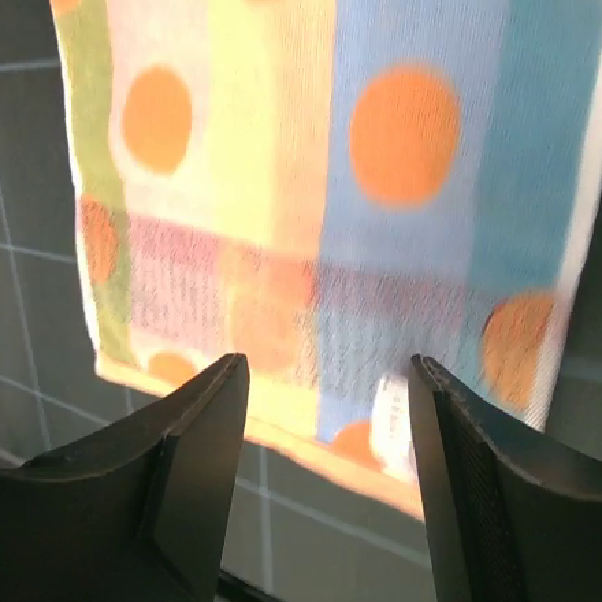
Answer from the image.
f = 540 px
how far sideways is the towel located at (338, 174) from the tool tip
Give it in centimeters.
right by 0.3

What is the depth gap between the gripper fingertips and the towel, along the approach direction only in centimeters? Number only.
8.4

